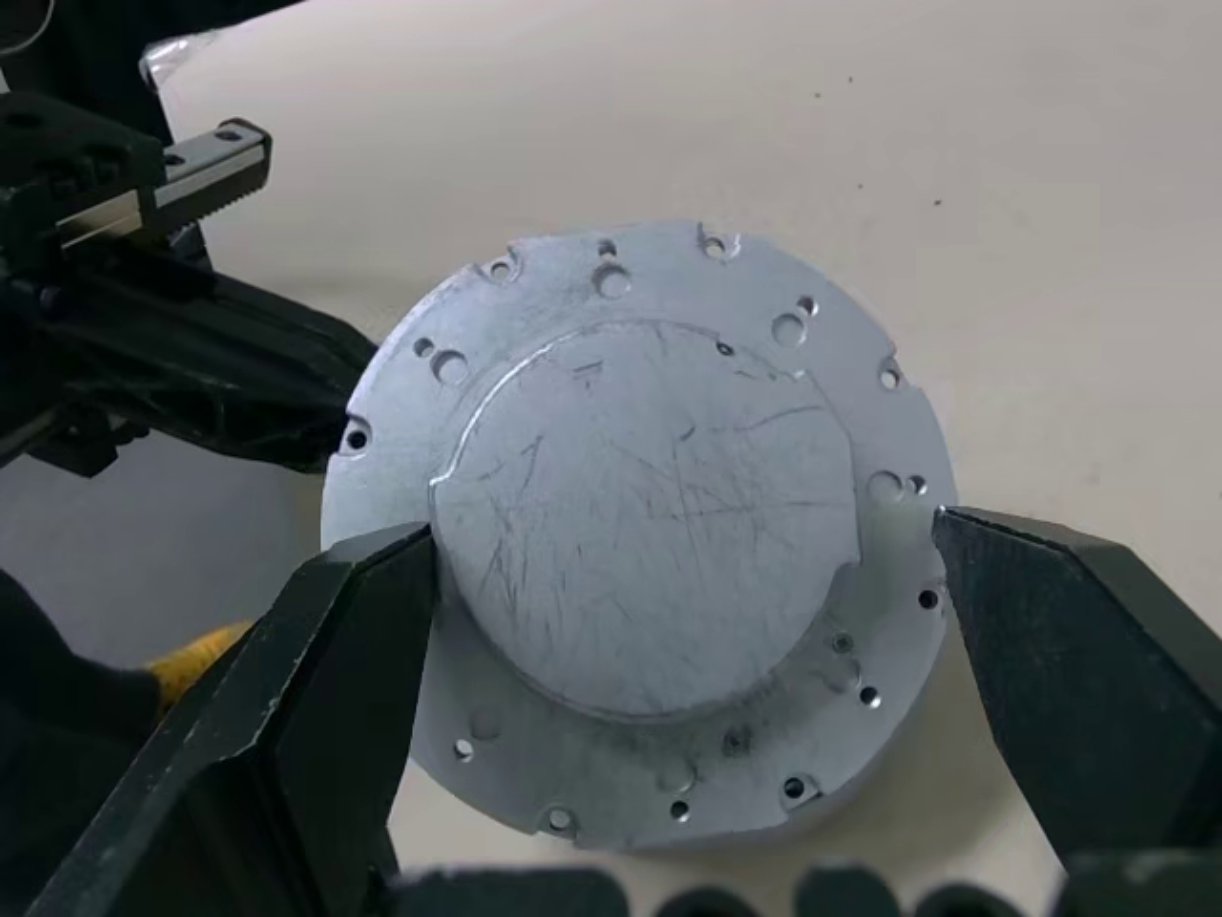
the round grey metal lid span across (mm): 70
